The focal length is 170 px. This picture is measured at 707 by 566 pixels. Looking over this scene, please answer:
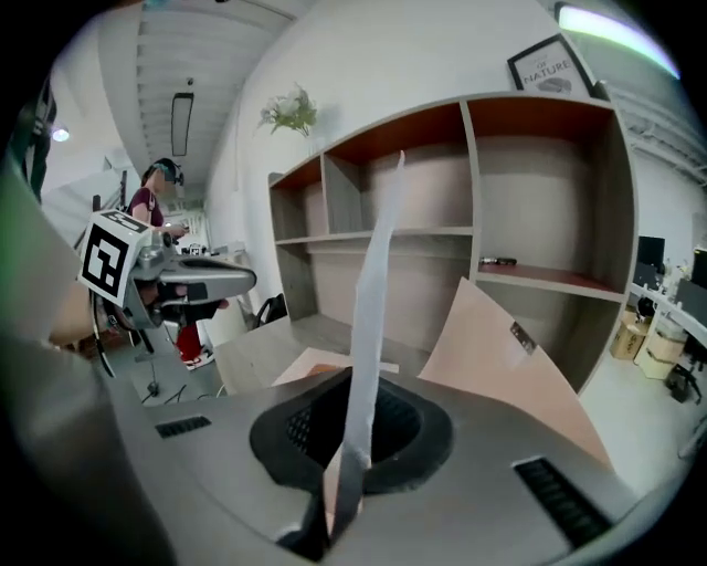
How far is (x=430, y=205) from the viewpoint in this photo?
371 millimetres

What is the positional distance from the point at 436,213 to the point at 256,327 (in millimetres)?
1038

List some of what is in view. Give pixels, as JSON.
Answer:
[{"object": "sheet", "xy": [369, 321]}]

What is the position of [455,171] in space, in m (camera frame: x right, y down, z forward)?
(0.232, -0.263, 0.309)

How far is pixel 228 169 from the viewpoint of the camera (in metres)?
1.383

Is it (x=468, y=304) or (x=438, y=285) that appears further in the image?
(x=438, y=285)

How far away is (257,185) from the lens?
3.073 ft

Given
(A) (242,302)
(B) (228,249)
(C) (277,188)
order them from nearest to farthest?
(C) (277,188) < (B) (228,249) < (A) (242,302)

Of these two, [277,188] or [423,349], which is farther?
[277,188]

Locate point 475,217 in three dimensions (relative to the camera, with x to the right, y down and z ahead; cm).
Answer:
(18.5, -10.5, 21.5)

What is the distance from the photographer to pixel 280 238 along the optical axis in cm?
62.8

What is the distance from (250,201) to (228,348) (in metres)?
1.086

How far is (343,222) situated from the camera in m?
0.435

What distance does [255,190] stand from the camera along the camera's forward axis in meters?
0.977

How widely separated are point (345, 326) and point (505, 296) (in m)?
0.545

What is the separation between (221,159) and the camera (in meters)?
1.547

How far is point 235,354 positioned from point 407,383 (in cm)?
64.7

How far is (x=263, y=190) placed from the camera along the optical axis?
2.943 ft
